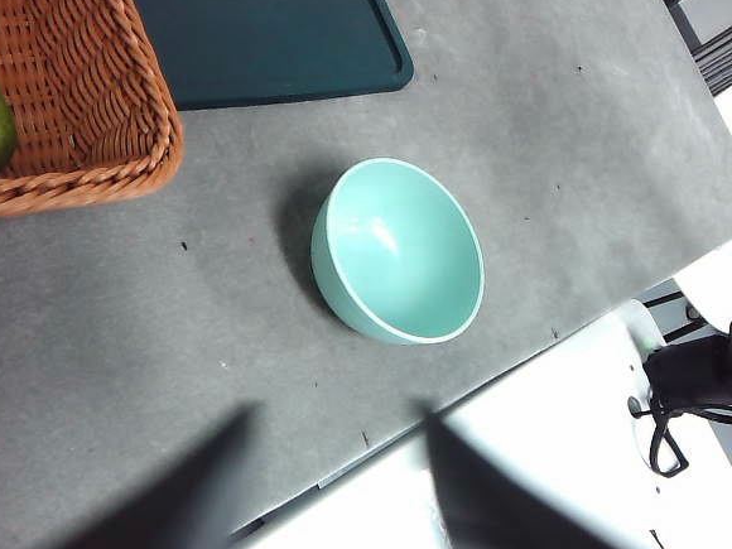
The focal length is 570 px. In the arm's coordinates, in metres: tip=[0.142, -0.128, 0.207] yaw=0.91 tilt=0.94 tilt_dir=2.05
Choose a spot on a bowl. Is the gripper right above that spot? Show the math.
Bowl: pixel (396, 256)
Where the gripper would land: (137, 498)
Gap right in the image ≈ 0.154 m
Gap up in the image ≈ 0.169 m
Image right, in the arm's axes = (cos(yaw), sin(yaw)) = (cos(0.91), sin(0.91)) = (0.614, 0.790)
Image up, in the arm's axes = (-sin(yaw), cos(yaw)) = (-0.790, 0.614)
Move = gap right · image right + gap up · image up = 0.154 · (0.614, 0.790) + 0.169 · (-0.790, 0.614) = (-0.039, 0.225) m
Goal = tip + move = (0.142, -0.128) + (-0.039, 0.225) = (0.103, 0.097) m
Length of the move = √((-0.039)² + 0.225²) = 0.228 m
Lined up (within 0.02 m)? 0.228 ≥ 0.02, so no
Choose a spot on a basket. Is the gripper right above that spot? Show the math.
Basket: pixel (63, 39)
Where the gripper would land: (137, 498)
Gap right in the image ≈ -0.080 m
Gap up in the image ≈ 0.220 m
Image right, in the arm's axes = (cos(yaw), sin(yaw)) = (cos(0.91), sin(0.91)) = (0.614, 0.790)
Image up, in the arm's axes = (-sin(yaw), cos(yaw)) = (-0.790, 0.614)
Move = gap right · image right + gap up · image up = -0.080 · (0.614, 0.790) + 0.220 · (-0.790, 0.614) = (-0.223, 0.072) m
Goal = tip + move = (0.142, -0.128) + (-0.223, 0.072) = (-0.081, -0.056) m
Length of the move = √((-0.223)² + 0.072²) = 0.234 m
Lined up (within 0.02 m)? 0.234 ≥ 0.02, so no
